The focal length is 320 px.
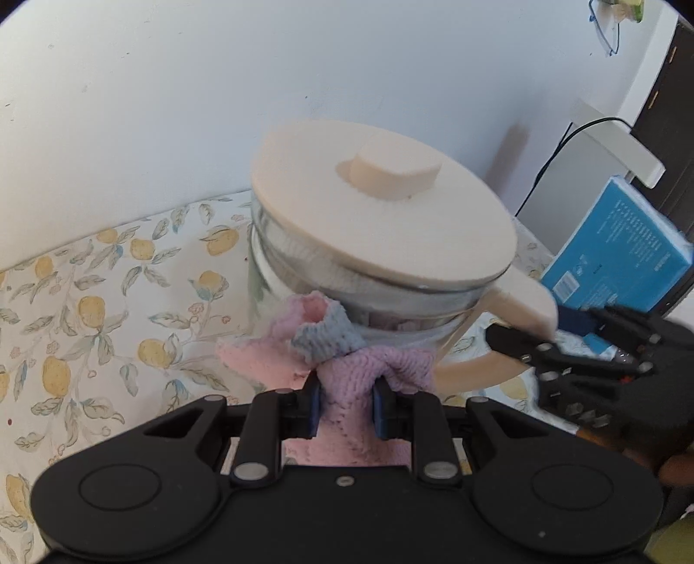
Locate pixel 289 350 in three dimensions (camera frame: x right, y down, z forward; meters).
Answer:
(-0.023, 0.021, 0.124)

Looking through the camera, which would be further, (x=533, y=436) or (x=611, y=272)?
(x=611, y=272)

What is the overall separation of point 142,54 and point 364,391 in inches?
14.17

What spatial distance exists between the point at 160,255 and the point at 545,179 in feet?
2.568

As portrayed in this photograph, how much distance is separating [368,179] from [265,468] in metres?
0.126

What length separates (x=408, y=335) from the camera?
14.7cm

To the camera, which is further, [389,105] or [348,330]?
[389,105]

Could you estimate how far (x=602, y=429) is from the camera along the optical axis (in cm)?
10.7

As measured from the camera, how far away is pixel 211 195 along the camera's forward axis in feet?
1.300

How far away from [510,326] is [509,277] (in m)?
0.031

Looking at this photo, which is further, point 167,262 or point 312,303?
point 167,262

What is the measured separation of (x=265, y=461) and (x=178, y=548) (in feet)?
0.093

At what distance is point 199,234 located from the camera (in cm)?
34.7

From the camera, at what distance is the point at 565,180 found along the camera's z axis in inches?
22.89

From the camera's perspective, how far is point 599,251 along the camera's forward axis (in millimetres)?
346

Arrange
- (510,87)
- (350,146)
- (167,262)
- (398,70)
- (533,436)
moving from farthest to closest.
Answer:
(510,87) → (398,70) → (167,262) → (350,146) → (533,436)

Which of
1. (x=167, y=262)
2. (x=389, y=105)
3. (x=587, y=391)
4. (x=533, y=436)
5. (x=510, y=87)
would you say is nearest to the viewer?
(x=533, y=436)

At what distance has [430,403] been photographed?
9.3 centimetres

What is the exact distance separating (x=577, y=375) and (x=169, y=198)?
1.465 feet

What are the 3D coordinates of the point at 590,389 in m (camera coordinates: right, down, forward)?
(0.117, 0.045, 0.120)

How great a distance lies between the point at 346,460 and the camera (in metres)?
0.119

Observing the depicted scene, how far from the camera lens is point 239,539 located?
41 mm

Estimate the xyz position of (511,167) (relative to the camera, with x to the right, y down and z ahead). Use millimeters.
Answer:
(494, -389, 837)
